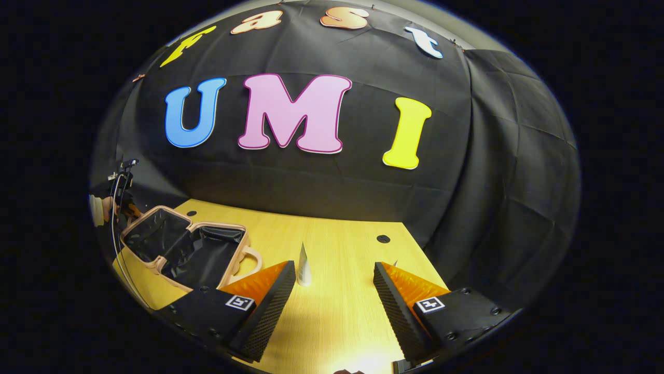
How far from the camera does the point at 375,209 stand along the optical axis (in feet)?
2.309

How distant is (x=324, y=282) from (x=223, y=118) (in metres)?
0.704

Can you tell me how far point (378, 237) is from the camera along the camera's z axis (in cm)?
63.3

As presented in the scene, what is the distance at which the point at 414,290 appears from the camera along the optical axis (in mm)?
84

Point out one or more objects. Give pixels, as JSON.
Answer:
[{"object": "table", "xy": [342, 322]}, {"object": "cable", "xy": [113, 235]}, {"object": "open suitcase", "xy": [181, 249]}]

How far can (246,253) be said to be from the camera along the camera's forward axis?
41.2 cm

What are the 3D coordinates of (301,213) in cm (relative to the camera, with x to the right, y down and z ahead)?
(-13.5, 10.2, 70.7)

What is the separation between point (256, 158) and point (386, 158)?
1.585 feet

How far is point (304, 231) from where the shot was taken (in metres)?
0.627

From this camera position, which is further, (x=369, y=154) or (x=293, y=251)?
(x=369, y=154)

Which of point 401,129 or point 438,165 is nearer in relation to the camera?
point 401,129

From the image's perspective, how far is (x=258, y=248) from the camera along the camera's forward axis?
0.489m

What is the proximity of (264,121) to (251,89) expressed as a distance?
0.497ft

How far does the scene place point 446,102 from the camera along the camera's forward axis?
0.490 meters

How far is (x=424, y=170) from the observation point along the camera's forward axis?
62.4 centimetres

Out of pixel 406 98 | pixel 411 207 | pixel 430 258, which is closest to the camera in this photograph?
pixel 406 98

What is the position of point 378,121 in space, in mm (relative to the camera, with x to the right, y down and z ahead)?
(160, -280, 520)

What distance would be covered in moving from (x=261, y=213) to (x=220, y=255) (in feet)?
1.083
